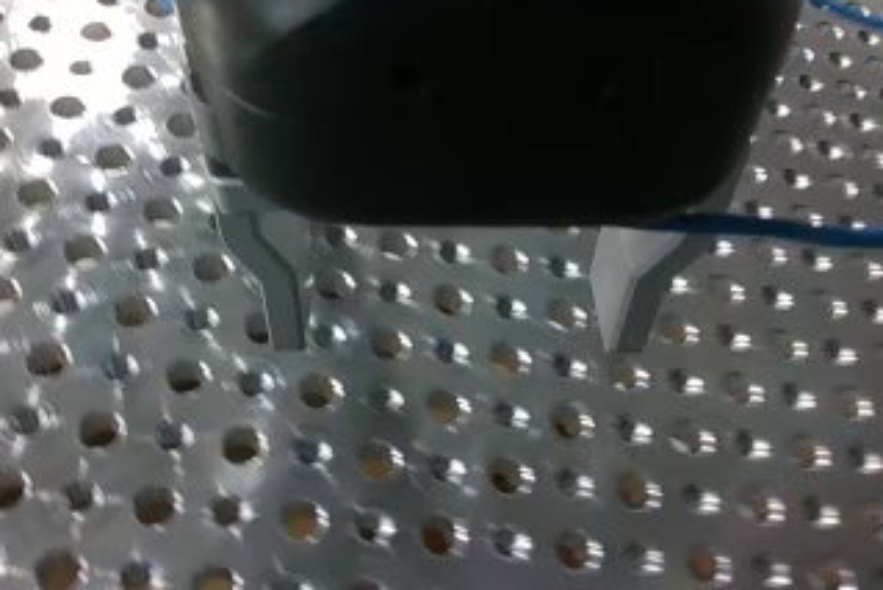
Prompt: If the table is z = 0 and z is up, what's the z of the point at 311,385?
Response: It's 0 millimeters up.

